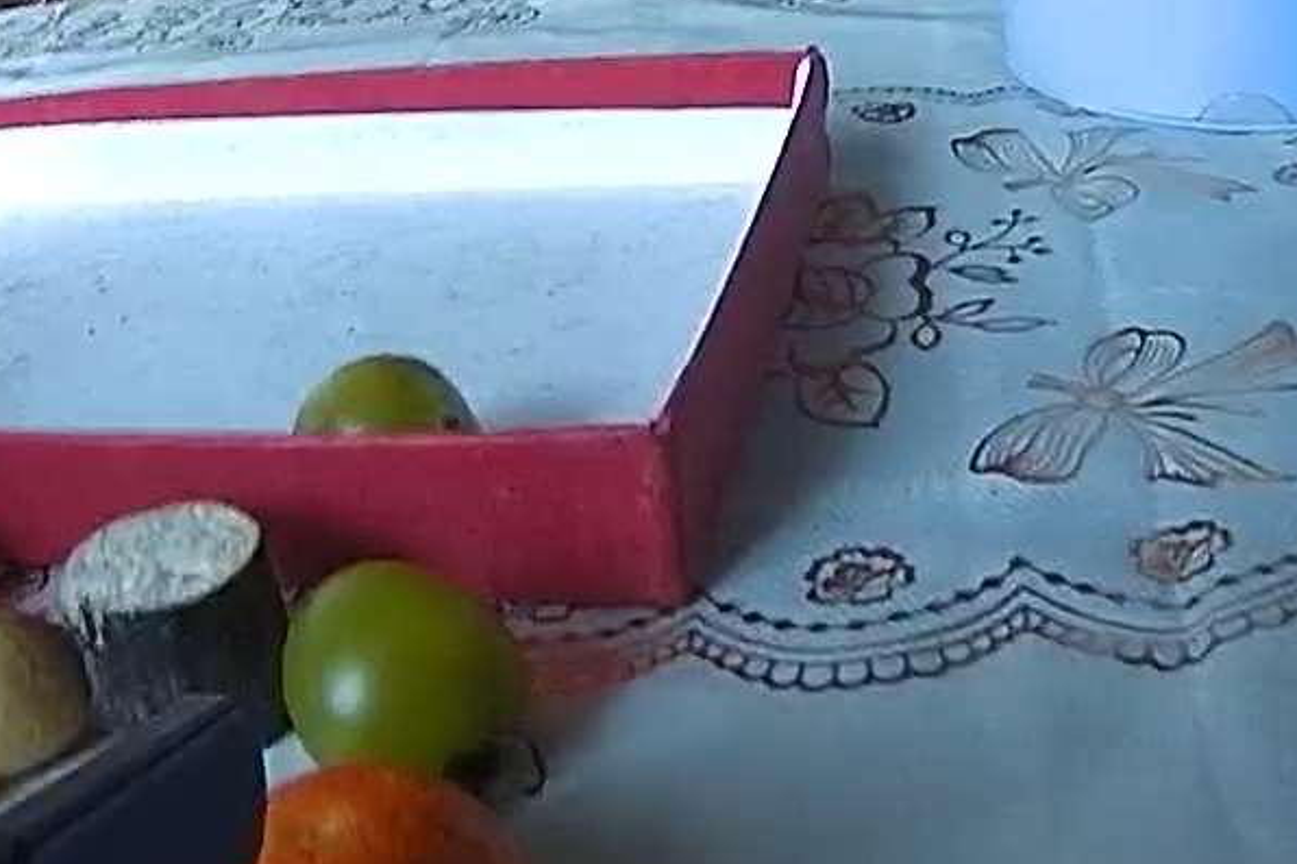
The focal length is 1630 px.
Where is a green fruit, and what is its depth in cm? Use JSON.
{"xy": [403, 671], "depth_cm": 20.8}
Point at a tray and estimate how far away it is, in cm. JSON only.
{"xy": [77, 307], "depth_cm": 38.5}
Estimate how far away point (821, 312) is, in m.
0.35
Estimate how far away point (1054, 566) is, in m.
0.26
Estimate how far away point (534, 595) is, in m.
0.26
